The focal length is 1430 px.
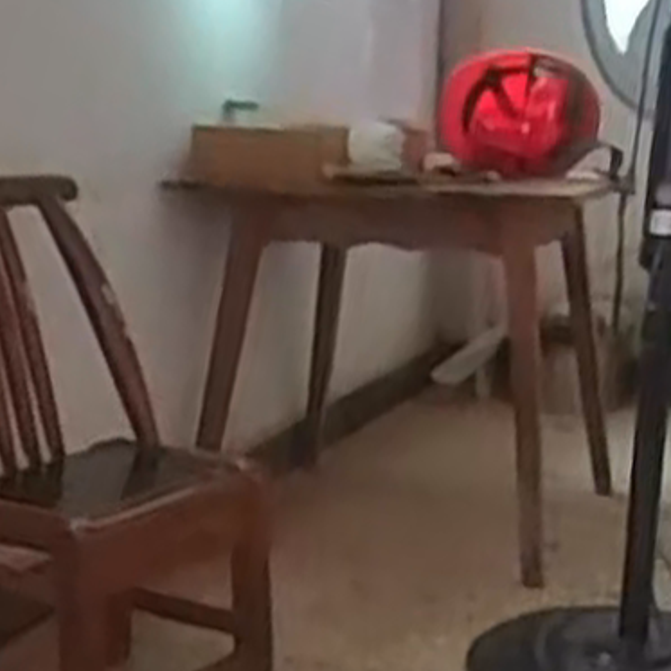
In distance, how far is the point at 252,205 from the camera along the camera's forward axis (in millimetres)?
2097

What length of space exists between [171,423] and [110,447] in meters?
0.80

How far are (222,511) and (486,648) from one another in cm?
43.0

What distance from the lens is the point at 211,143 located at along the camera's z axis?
205.8cm

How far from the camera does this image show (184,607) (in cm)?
178.0

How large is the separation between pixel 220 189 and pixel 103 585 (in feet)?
2.41

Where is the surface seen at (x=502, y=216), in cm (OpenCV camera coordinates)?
(24.9, -17.4, 215.5)

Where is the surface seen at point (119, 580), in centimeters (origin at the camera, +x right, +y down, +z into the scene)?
(-23.3, 26.4, 152.9)

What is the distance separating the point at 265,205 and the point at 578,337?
0.77 meters

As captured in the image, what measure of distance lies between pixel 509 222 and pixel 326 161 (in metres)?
0.30

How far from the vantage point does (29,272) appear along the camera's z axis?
1.68 m

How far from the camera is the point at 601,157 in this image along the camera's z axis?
2217 millimetres

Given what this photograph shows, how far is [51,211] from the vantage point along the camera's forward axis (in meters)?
1.71

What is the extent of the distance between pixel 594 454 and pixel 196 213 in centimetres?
99.3

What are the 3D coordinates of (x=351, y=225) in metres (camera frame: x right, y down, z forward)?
(0.024, -0.156, 2.098)

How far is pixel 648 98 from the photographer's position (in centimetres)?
171.0

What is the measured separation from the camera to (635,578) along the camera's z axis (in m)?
1.84

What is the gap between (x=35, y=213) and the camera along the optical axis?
169.0cm
